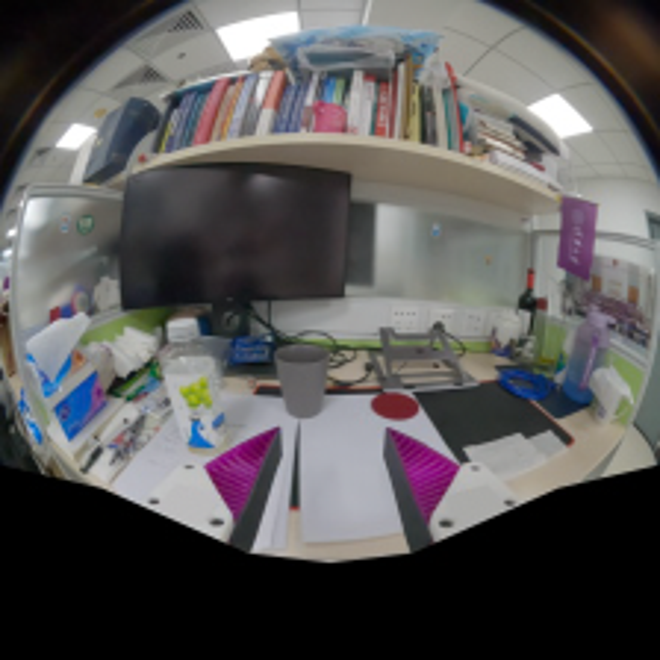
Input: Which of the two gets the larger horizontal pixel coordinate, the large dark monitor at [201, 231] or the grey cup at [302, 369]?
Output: the grey cup
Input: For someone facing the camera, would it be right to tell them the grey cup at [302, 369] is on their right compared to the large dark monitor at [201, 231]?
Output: no
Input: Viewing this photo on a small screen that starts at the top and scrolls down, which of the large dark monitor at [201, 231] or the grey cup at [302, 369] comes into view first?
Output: the large dark monitor
